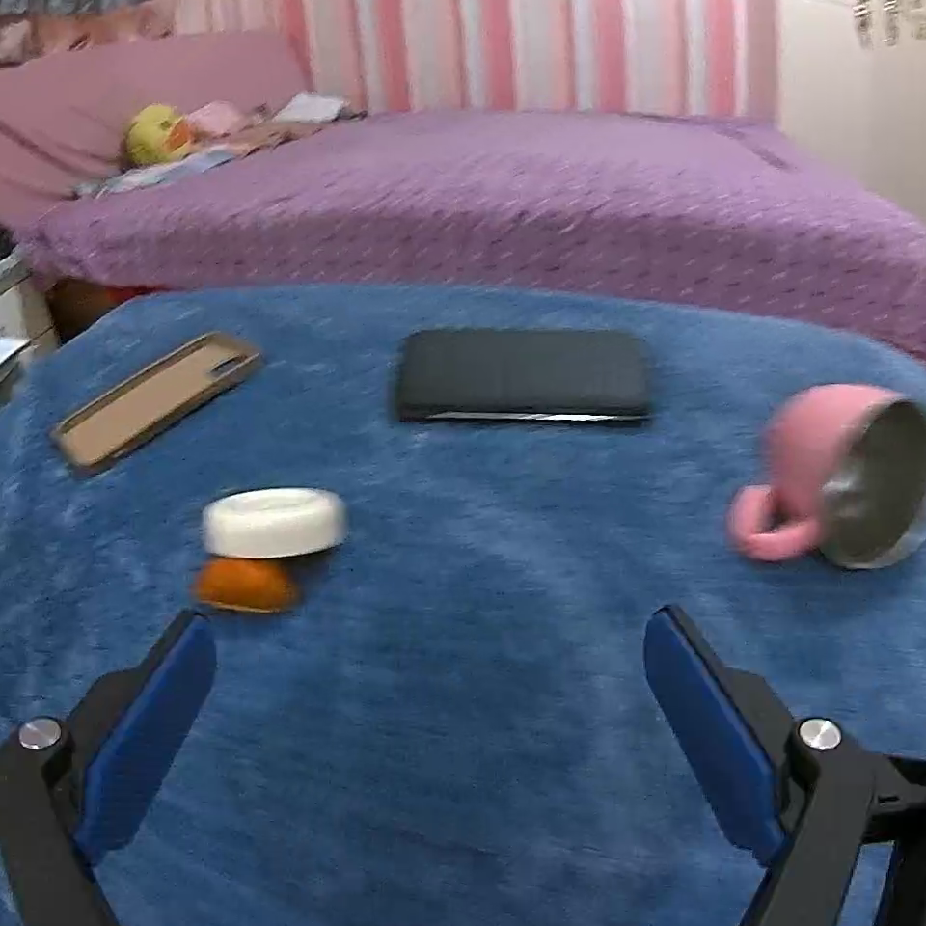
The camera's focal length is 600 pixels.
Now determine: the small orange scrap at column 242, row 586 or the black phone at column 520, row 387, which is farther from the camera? the black phone
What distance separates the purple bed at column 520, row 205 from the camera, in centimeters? about 90.7cm
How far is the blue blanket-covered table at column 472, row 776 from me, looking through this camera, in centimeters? about 17.6cm
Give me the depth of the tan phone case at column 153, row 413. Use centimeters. about 36.8cm
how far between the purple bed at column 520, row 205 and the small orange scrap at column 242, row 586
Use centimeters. about 84.1cm
